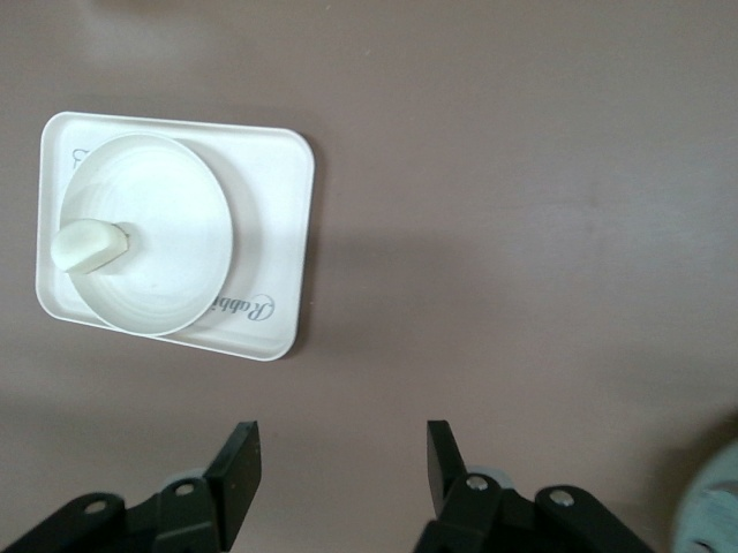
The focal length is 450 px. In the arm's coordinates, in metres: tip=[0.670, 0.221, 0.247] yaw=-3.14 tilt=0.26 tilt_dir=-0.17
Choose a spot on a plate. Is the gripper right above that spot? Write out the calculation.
Plate: at (142, 183)
Where the gripper would land: (425, 324)
Gap right in the image: about -0.286 m
Gap up in the image: about 0.137 m
Image right, in the arm's axes = (cos(yaw), sin(yaw)) = (cos(-3.14), sin(-3.14)) = (-1.000, -0.002)
Image up, in the arm's axes = (-sin(yaw), cos(yaw)) = (0.002, -1.000)
Move = gap right * image right + gap up * image up = -0.286 * (-1.000, -0.002) + 0.137 * (0.002, -1.000) = (0.286, -0.136) m
New position = tip + move = (0.670, 0.221) + (0.286, -0.136) = (0.956, 0.085) m
Length of the move = sqrt(0.286^2 + (-0.136)^2) = 0.317 m
Lined up (within 0.02 m)? 0.317 >= 0.02, so no
